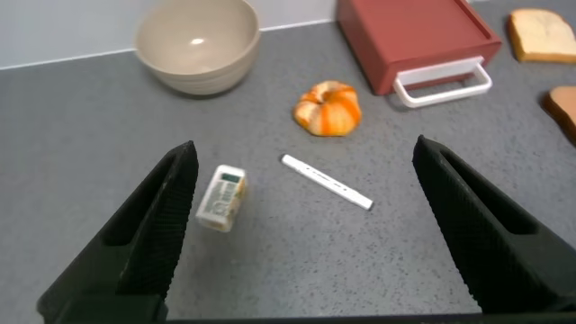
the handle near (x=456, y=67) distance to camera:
47.4 centimetres
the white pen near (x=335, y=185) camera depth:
41.3 centimetres
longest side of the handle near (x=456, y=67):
15.5 centimetres
